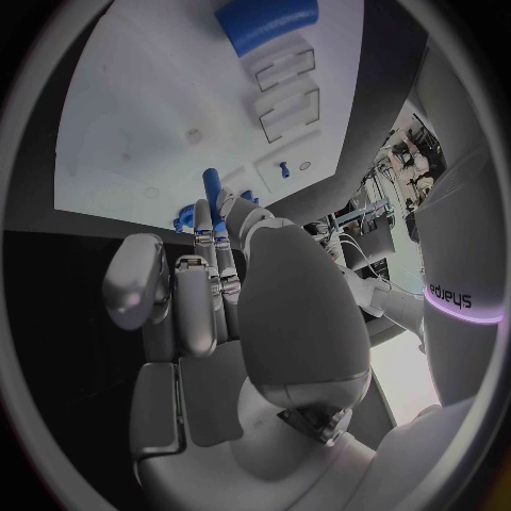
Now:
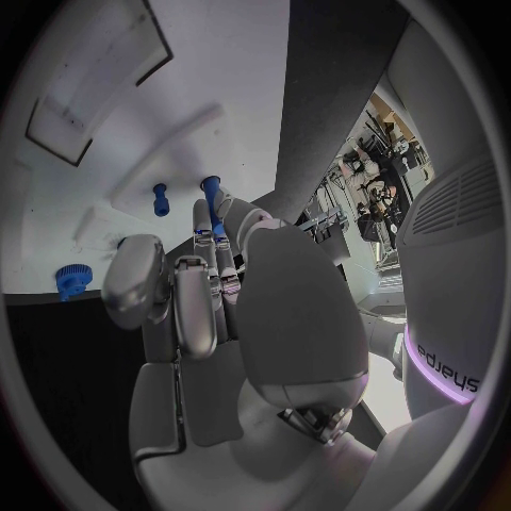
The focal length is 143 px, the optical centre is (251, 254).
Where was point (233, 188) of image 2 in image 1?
[313, 170]
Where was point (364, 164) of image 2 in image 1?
[414, 157]
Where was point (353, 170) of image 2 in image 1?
[403, 163]
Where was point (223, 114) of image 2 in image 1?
[320, 133]
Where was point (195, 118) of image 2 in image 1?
[309, 133]
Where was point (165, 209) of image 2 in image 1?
[288, 174]
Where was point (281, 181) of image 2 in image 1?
[340, 167]
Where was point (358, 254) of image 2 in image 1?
[403, 252]
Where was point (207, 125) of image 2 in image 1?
[313, 137]
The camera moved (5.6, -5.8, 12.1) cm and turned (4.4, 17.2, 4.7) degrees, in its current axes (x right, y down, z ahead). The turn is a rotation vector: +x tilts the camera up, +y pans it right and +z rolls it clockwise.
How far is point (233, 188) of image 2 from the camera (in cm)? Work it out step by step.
In image 1: (313, 170)
Lens distortion: too large to triangulate
Depth by eye ≈ 17.9 cm
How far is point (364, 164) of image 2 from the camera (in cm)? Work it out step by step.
In image 1: (414, 157)
Lens distortion: too large to triangulate
Depth by eye ≈ 184.0 cm
